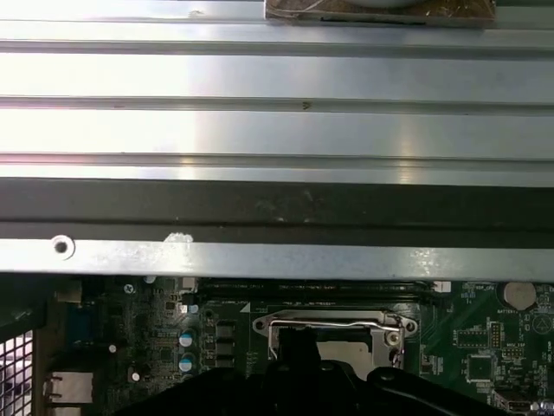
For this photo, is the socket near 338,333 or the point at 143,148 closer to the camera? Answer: the socket near 338,333
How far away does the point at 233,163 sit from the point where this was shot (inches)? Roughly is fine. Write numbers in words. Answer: ten inches
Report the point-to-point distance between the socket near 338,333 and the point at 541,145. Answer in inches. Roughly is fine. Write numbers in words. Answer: eight inches
